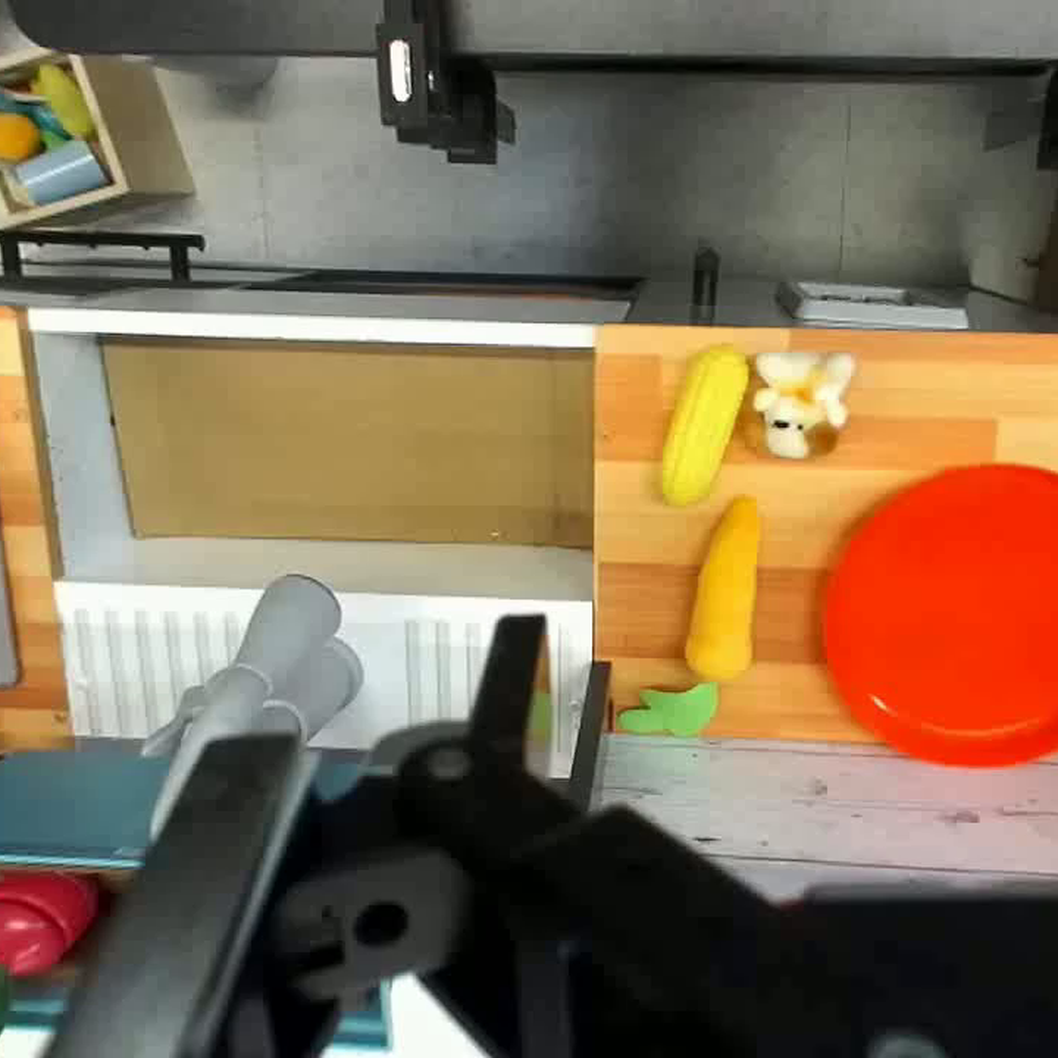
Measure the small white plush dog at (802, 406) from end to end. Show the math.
Physical size ≈ 5.6 cm
Edges: (801, 459), (804, 353)
Size in pixels = √((804 - 801)² + (459 - 353)²) = 106 px
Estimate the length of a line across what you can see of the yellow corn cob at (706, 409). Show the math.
Physical size ≈ 9.0 cm
Edges: (675, 505), (728, 344)
Size in pixels = √((728 - 675)² + (505 - 344)²) = 169 px
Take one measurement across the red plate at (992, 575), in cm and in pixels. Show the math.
Physical size ≈ 18.1 cm
Edges: (943, 762), (1025, 467)
Size in pixels = √((1025 - 943)² + (762 - 467)²) = 306 px
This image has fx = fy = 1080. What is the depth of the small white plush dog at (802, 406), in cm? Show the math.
Distance from the camera = focal length · physical size / size in pixels = 1080 · 5.6 / 106 = 57.1 cm
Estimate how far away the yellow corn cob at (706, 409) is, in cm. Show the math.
Distance from the camera = focal length · physical size / size in pixels = 1080 · 9.0 / 169 = 57.5 cm
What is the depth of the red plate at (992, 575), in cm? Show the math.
Distance from the camera = focal length · physical size / size in pixels = 1080 · 18.1 / 306 = 63.9 cm
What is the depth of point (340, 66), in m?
1.131
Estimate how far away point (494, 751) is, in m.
0.117
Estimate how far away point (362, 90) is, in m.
1.137
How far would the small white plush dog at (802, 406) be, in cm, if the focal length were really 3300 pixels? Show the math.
Distance from the camera = focal length · physical size / size in pixels = 3300 · 5.6 / 106 = 174.3 cm
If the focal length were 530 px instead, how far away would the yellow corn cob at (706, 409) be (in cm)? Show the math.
Distance from the camera = focal length · physical size / size in pixels = 530 · 9.0 / 169 = 28.2 cm
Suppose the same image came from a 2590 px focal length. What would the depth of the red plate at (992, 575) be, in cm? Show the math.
Distance from the camera = focal length · physical size / size in pixels = 2590 · 18.1 / 306 = 153.2 cm
